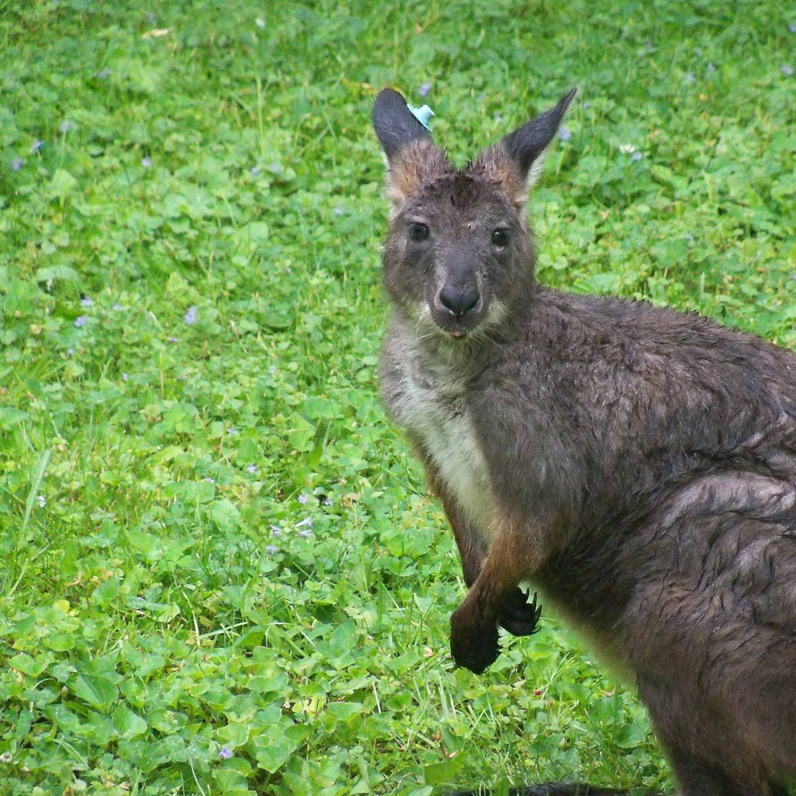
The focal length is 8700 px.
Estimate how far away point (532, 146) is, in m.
6.01
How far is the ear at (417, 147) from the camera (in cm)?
603.0
